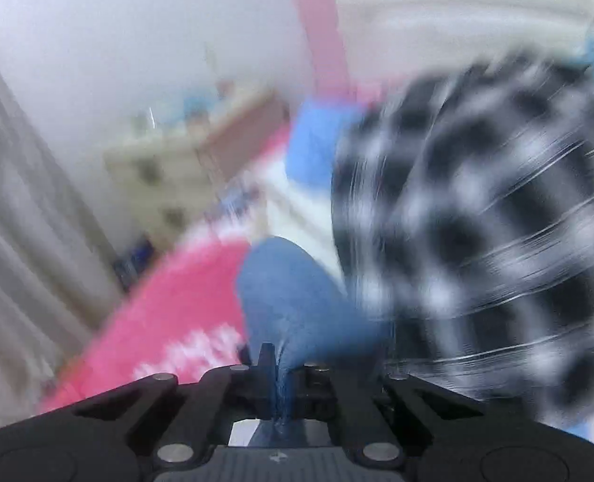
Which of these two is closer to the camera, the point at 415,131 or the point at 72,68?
the point at 415,131

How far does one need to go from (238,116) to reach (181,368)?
72.0 cm

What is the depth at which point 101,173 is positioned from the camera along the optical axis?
1.15 metres

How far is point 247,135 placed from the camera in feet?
3.08

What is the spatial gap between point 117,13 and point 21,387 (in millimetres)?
1375

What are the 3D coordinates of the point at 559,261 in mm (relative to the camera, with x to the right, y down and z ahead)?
(144, 9, 151)

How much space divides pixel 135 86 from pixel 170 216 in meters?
0.53

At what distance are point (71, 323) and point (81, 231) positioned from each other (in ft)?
1.10

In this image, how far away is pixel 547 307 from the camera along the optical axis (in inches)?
6.06

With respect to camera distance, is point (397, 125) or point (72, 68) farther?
point (72, 68)

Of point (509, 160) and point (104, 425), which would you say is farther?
point (509, 160)

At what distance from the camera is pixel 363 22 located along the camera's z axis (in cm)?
72.2

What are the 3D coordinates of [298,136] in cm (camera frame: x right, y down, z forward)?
(0.2, -10.3, 33.1)

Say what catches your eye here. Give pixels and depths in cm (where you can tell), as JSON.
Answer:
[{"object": "black-and-white checked garment", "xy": [494, 250], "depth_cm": 17.8}, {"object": "jeans", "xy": [292, 306]}]

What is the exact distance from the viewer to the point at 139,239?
1.39m

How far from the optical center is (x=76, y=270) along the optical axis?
41.60 inches

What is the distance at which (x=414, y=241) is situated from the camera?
8.52 inches

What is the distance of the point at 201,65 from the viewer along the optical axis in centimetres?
109.4
